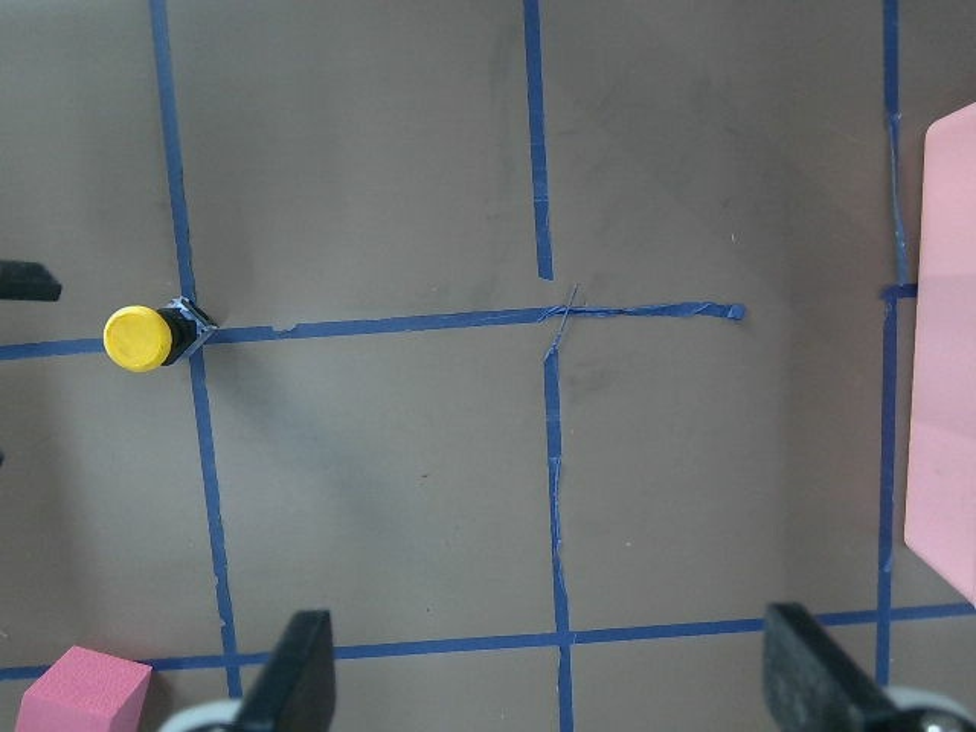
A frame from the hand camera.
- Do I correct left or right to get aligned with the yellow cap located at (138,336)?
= left
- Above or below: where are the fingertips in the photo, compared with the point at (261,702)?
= above
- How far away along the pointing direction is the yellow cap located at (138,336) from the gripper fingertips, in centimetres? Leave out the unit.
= 24.9
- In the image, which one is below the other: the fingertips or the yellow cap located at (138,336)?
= the fingertips
